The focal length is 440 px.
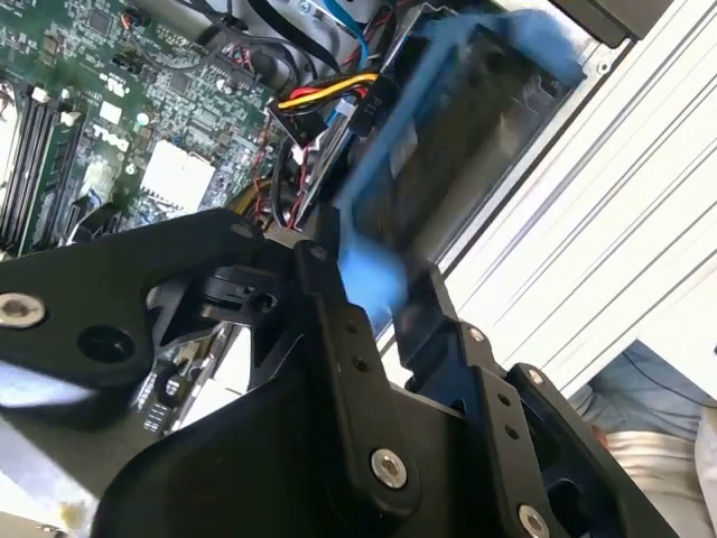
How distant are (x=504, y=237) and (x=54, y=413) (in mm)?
374

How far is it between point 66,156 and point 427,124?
31.5 centimetres

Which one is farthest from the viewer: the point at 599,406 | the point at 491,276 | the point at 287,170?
the point at 599,406

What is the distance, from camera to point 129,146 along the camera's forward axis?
330 millimetres

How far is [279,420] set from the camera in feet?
0.235

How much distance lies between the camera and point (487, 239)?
0.391 m

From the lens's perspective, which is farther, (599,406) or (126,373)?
(599,406)

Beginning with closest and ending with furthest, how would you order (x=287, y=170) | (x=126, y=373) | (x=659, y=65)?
1. (x=126, y=373)
2. (x=287, y=170)
3. (x=659, y=65)

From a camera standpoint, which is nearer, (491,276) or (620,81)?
(620,81)

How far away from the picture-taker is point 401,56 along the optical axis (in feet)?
0.561

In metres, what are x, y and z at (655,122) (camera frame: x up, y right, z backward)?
(0.113, 0.232, -0.341)

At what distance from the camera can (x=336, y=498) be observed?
0.061m

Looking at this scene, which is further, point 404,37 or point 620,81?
point 620,81

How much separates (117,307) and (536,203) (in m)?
0.364

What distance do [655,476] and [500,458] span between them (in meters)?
0.804

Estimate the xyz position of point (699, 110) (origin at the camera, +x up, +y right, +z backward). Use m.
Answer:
(0.121, 0.262, -0.336)

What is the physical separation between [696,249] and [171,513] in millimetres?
475

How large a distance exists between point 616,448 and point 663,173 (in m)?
0.556

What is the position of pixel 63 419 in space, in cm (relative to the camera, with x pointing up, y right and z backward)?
(-2.1, -4.1, -6.1)

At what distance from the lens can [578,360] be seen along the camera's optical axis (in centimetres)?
45.8

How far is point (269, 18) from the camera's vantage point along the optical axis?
0.964 ft

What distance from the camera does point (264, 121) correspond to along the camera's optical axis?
321 mm

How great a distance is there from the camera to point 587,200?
0.372m
